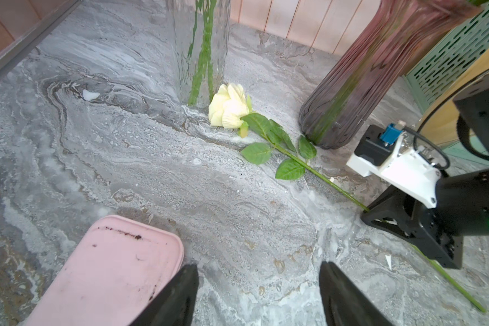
Prompt: Determine whether the cream bloom is within 0.3m of the end-effector fingertips.
1. Yes
2. No
Response: 1

